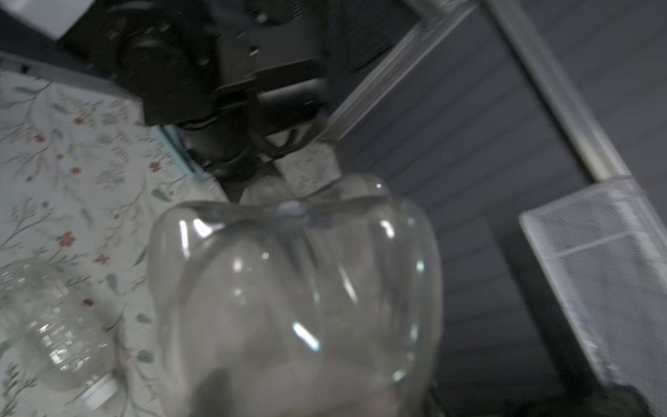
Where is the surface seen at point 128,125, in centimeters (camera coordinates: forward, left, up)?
(47.7, 34.5, 13.0)

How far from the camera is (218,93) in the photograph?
0.640ft

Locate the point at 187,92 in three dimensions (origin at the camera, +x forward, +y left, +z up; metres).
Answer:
(0.177, 0.090, 0.066)

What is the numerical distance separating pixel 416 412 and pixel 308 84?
7.88 inches

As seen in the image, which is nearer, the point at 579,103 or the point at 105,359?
the point at 105,359

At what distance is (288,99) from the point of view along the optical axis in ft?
0.725

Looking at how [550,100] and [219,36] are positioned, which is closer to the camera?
[219,36]

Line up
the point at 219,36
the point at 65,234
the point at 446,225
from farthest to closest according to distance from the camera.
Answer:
1. the point at 446,225
2. the point at 65,234
3. the point at 219,36

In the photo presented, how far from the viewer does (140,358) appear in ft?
1.154

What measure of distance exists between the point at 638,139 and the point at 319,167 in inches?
22.51

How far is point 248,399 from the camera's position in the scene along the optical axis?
7.6 cm

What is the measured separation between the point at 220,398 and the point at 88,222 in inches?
17.05

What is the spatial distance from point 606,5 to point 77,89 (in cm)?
82.8

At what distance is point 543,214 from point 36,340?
0.642 metres

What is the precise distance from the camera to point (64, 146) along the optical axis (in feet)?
1.314

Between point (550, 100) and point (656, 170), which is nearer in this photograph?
point (656, 170)

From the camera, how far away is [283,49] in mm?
205

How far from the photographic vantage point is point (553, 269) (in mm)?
403

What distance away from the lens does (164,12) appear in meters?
0.145

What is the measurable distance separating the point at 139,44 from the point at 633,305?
1.744 ft

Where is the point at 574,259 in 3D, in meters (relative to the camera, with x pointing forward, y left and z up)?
(0.394, -0.309, -0.063)

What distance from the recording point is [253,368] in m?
0.083

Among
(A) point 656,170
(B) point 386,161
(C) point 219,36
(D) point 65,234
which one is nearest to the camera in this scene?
(C) point 219,36
